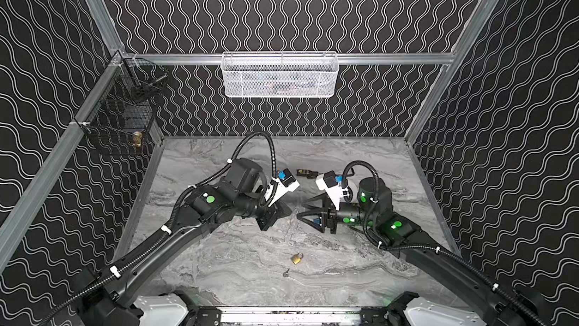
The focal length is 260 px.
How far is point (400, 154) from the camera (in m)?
1.170
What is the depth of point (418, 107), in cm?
112.8
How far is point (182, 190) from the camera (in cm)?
104.5
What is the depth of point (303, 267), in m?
0.861
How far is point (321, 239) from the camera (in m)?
0.920
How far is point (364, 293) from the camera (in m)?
0.814
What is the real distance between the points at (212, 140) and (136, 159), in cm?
32.6
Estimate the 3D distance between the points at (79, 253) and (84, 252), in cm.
1.0
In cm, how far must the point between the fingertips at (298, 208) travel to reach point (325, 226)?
9.5
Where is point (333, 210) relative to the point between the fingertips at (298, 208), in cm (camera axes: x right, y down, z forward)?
7.7, -0.6, -7.7
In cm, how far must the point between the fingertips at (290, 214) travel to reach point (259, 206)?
12.7
